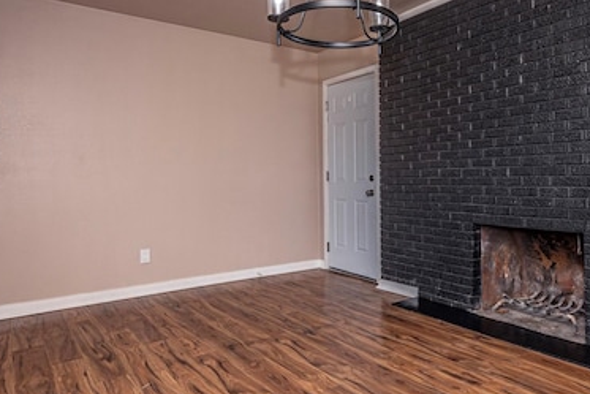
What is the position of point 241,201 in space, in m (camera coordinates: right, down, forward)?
(-0.53, 0.04, 4.89)

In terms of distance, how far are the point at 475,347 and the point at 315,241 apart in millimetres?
2750

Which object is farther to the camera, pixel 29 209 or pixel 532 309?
pixel 29 209

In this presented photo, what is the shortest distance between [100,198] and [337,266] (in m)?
2.43

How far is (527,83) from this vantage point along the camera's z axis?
284cm

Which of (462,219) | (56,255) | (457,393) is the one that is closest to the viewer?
(457,393)

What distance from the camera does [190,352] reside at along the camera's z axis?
9.75 feet

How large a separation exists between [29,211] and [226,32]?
2340 millimetres

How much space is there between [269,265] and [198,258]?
2.53 ft

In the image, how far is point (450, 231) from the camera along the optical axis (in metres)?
3.53

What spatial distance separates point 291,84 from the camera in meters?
5.15

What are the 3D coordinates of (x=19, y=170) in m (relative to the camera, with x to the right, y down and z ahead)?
(-2.12, -0.22, 3.92)

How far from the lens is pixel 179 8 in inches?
158

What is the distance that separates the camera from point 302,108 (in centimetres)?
521

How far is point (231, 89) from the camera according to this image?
189 inches

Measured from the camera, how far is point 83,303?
4.16 meters

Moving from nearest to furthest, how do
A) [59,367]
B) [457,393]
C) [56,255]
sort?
[457,393] < [59,367] < [56,255]

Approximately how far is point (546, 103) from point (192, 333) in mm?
2815

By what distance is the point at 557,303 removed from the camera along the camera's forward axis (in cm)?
312

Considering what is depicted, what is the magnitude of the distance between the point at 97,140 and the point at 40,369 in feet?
6.61

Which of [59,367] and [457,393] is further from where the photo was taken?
[59,367]

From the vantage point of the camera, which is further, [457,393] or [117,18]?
[117,18]

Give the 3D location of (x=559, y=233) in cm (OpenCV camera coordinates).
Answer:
(179, 25, 290)
